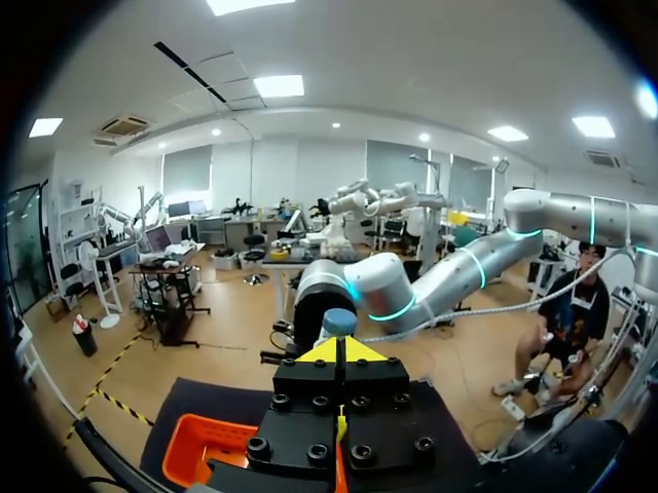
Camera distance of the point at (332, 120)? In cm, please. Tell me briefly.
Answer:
The range from the camera to the point at (332, 120) is 331.8 centimetres.
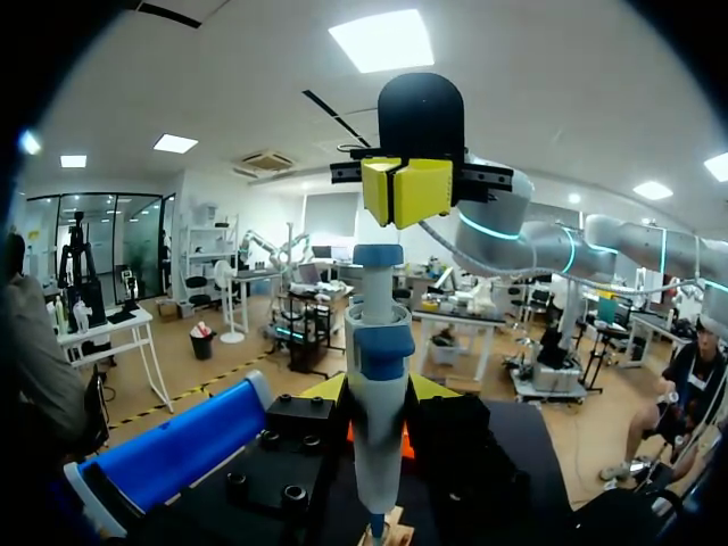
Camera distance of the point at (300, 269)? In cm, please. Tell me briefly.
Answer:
The range from the camera to the point at (300, 269) is 217.9 centimetres.
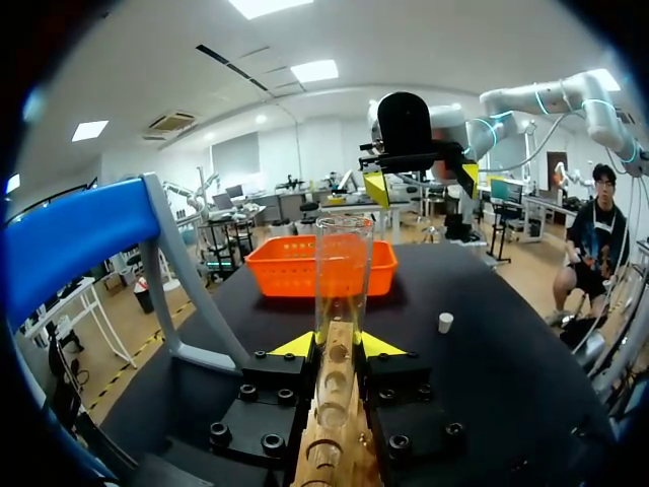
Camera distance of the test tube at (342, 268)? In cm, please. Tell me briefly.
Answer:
The range from the camera to the test tube at (342, 268) is 8.0 centimetres.
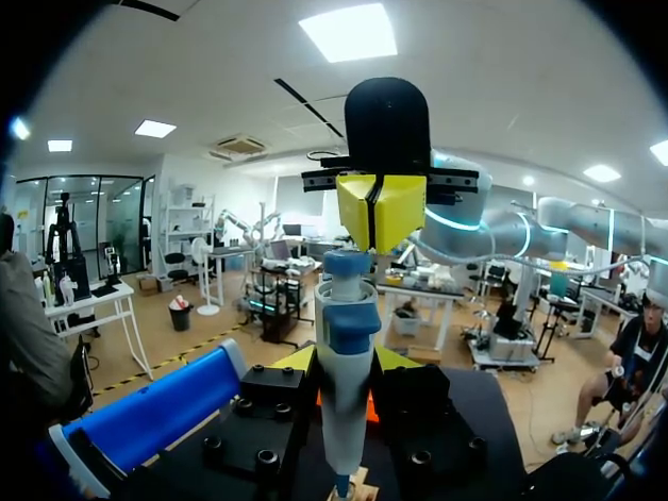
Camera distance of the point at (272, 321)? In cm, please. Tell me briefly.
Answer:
The range from the camera to the point at (272, 321) is 240.6 centimetres.
